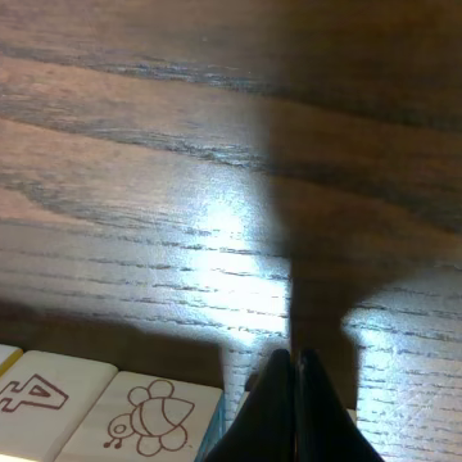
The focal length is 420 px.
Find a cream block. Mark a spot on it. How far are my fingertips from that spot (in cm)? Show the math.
Where the fingertips would meet: at (285, 382), depth ≈ 9.5 cm
Cream block: at (154, 421), depth ≈ 10.2 cm
Forward = object depth − fingertip depth = 10.2 − 9.5 = 0.7 cm
Right of the fingertips ≈ -3.2 cm
Down from the fingertips ≈ 1.2 cm
Straight-line distance = √(forward² + right² + down²) = √(0.7² + (-3.2)² + 1.2²) = 3.5 cm
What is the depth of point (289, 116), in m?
0.079
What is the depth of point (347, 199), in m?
0.084
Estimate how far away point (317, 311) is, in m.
0.097
